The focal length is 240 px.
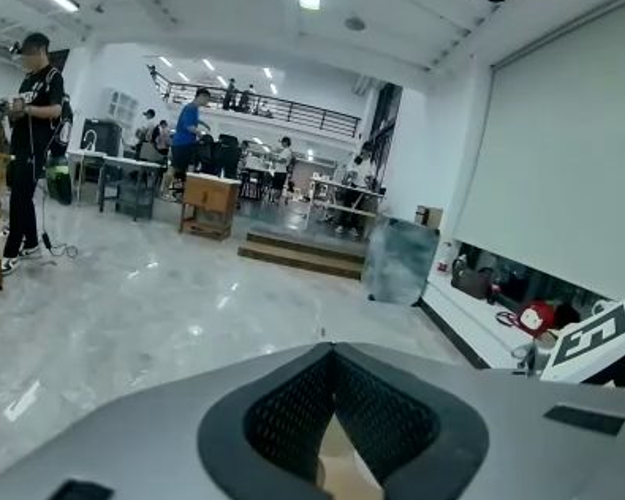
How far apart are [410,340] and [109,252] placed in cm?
253.1

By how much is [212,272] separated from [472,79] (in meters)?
2.998

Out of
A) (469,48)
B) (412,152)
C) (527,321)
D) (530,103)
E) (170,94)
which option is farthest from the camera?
(170,94)

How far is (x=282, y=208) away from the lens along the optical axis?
180.63 inches

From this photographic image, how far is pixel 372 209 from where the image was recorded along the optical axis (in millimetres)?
3634

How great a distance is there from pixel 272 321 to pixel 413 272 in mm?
1337

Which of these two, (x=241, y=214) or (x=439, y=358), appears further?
(x=241, y=214)

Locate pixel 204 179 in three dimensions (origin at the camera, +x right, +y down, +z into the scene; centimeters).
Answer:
(-125.8, -79.9, 258.9)

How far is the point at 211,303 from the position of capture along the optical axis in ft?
5.052

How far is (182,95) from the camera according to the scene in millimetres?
3856

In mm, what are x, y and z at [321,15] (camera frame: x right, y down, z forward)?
(66, -2544, 1901)

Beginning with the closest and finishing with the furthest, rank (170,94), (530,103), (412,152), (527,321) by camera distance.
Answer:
(527,321) → (530,103) → (412,152) → (170,94)

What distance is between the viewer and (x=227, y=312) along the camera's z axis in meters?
1.489

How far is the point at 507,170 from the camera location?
4.833ft

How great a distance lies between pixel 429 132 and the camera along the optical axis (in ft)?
8.125

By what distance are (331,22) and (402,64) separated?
42.87 inches

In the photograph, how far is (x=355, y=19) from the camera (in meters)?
1.526

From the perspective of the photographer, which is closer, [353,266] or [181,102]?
[353,266]

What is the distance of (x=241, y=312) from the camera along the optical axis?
5.024 ft

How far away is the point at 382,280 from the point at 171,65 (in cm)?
541.2

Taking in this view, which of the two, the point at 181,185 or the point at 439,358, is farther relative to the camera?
the point at 181,185

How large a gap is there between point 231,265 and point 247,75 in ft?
12.156

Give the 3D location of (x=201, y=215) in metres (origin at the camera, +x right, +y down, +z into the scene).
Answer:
(-1.446, -0.425, 2.962)
